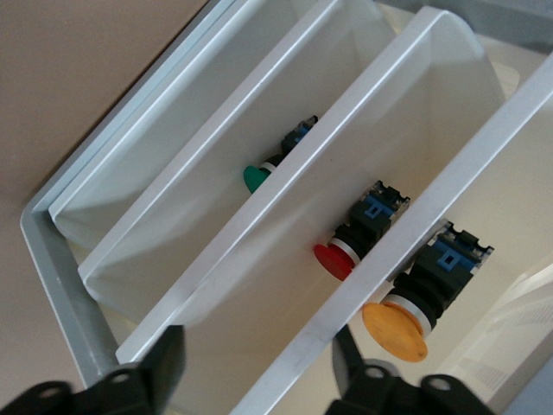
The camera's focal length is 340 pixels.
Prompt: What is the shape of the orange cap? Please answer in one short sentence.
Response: The orange cap is round.

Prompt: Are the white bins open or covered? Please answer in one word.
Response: Open

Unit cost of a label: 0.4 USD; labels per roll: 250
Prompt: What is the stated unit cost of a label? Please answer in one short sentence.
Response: The unit cost of a label is 0.4 USD.

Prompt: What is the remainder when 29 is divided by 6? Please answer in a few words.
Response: The remainder is 5.

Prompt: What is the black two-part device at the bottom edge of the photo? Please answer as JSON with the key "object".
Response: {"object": "gripper"}

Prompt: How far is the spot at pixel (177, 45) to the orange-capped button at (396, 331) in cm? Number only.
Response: 23.8

